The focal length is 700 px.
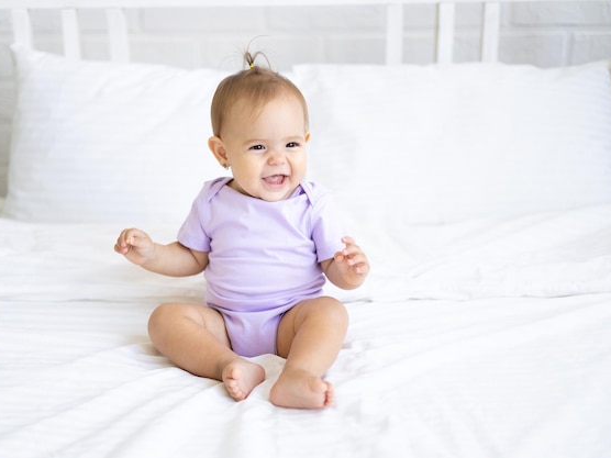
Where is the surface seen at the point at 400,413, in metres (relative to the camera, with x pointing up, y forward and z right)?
(-0.19, 0.72, 0.10)

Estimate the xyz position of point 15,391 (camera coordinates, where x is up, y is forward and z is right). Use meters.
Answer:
(-0.18, 0.78, -0.32)

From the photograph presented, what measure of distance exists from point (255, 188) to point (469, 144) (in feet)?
2.09

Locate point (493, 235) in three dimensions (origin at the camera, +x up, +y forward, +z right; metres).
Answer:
(-0.01, 1.27, 0.34)

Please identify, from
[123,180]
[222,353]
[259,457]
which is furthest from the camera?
[123,180]

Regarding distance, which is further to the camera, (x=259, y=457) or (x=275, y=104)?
(x=275, y=104)

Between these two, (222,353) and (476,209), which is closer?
(222,353)

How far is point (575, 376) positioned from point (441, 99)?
2.68 feet

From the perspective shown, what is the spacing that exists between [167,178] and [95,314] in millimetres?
421

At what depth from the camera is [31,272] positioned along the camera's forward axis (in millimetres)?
1126

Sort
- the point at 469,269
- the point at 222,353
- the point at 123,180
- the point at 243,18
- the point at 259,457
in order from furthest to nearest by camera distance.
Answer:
the point at 243,18, the point at 123,180, the point at 469,269, the point at 222,353, the point at 259,457

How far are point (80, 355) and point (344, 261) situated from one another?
0.36 meters

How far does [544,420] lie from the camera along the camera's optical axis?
0.70 m

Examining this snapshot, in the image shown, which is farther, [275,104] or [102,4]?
[102,4]

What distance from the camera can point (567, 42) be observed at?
1858mm

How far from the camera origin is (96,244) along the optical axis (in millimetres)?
1231

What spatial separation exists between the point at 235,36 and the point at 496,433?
4.62ft

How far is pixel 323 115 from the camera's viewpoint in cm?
150

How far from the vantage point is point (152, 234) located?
49.1 inches

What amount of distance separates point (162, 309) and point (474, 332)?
42cm

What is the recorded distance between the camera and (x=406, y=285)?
1.10 meters

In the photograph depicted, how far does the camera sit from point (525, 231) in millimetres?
1262

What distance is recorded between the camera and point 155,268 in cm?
103
